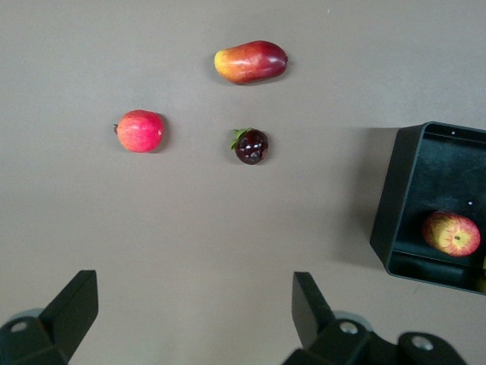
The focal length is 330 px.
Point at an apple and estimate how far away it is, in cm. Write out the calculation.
Position in the image: (450, 233)
Endpoints: (443, 253), (458, 215)
Apparent size = √((458 - 443)² + (253 - 215)²) = 41 px
True size ≈ 6.7 cm
Distance = focal length × true size / apparent size = 330 × 6.7 / 41 = 53.9 cm
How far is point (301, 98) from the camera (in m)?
0.591
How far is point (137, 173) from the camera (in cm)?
64.1
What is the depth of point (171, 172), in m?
0.633
